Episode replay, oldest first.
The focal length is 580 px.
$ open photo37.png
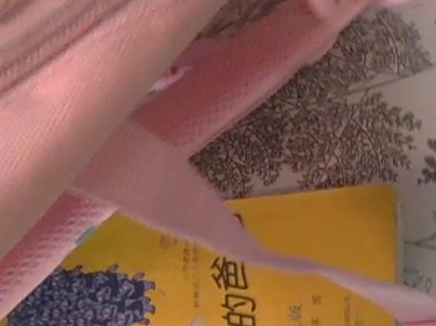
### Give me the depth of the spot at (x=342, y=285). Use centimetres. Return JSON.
{"value_cm": 20.9}

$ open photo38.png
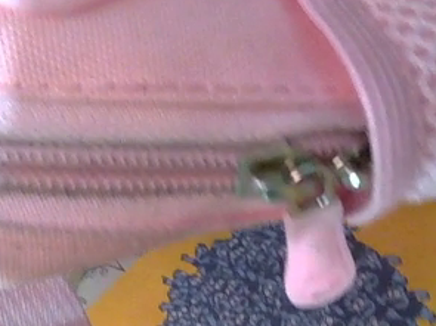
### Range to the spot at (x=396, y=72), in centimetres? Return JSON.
{"value_cm": 7.9}

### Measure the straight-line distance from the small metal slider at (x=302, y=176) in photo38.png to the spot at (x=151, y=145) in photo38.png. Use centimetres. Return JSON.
{"value_cm": 2.1}

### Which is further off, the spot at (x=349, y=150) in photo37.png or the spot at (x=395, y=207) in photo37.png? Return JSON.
{"value": "spot at (x=349, y=150) in photo37.png"}

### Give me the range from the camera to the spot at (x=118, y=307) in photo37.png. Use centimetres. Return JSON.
{"value_cm": 26.0}

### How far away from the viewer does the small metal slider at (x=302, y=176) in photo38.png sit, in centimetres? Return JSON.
{"value_cm": 8.2}

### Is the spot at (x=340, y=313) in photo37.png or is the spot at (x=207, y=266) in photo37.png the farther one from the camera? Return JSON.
{"value": "spot at (x=207, y=266) in photo37.png"}

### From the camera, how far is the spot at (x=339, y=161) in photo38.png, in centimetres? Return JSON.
{"value_cm": 8.3}

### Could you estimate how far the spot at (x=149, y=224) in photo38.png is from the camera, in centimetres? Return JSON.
{"value_cm": 8.3}

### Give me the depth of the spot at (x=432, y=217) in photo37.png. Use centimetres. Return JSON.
{"value_cm": 23.0}

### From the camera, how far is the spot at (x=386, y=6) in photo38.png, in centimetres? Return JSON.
{"value_cm": 8.4}

